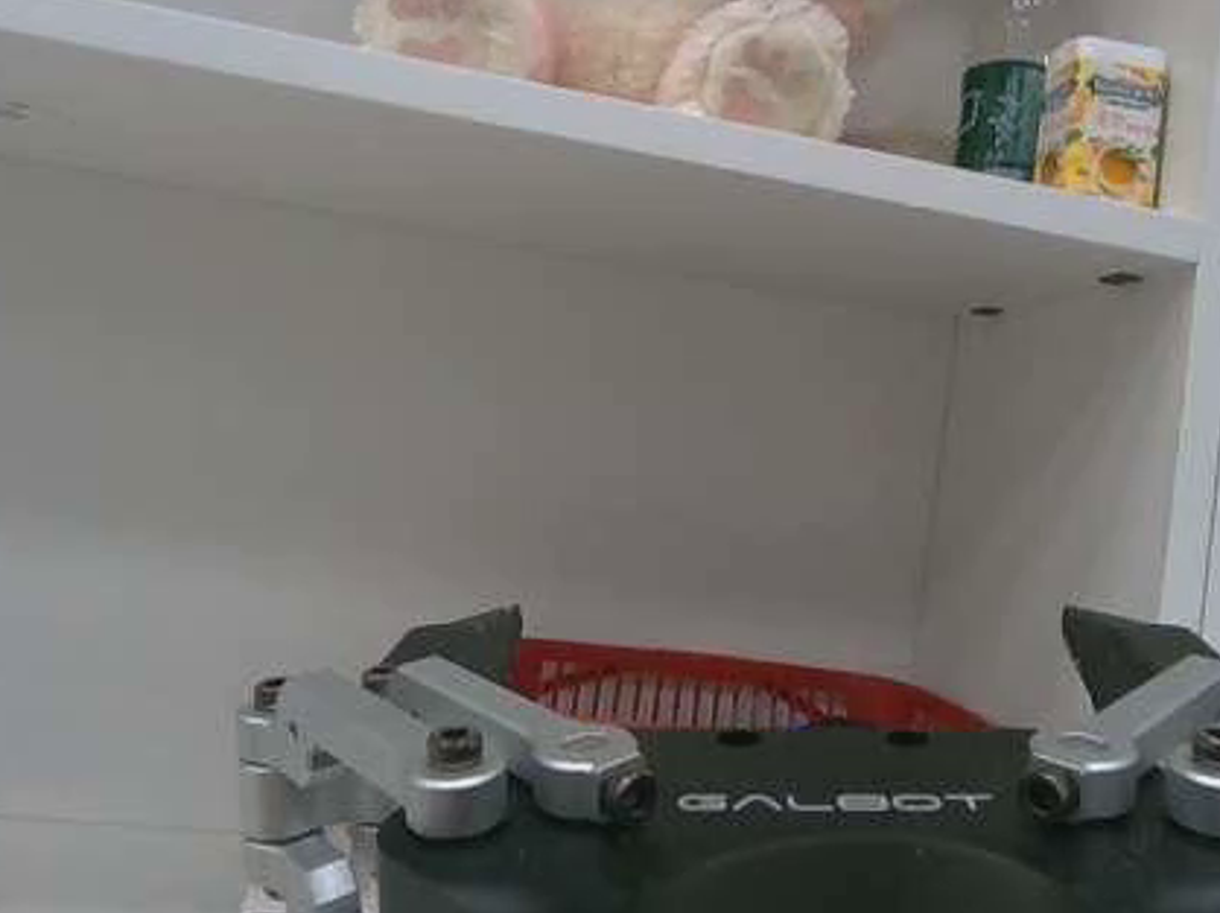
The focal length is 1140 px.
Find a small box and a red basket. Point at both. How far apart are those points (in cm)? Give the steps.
Small box: pixel (1107, 88), depth ≈ 47.4 cm
Red basket: pixel (626, 686), depth ≈ 60.4 cm
Difference in the image plane ≈ 35.8 cm
Depth difference = 60.4 − 47.4 = 13.0 cm
Total distance = √(difference in the image plane² + depth difference²) = √(35.8² + 13.0²) = 38.1 cm
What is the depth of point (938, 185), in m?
0.420
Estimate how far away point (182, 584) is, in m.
0.569
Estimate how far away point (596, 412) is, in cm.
61.9
